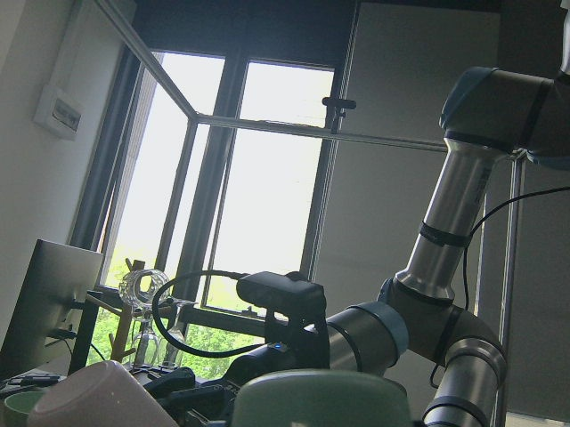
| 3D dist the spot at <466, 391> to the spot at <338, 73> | 2.9m |
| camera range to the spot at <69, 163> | 2.8m |
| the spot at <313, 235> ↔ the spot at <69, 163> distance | 1.8m |
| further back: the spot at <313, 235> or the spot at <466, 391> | the spot at <313, 235> |
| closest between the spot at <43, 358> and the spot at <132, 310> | the spot at <132, 310> |
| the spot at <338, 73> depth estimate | 3.1m |
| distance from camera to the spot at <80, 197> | 3.0m |
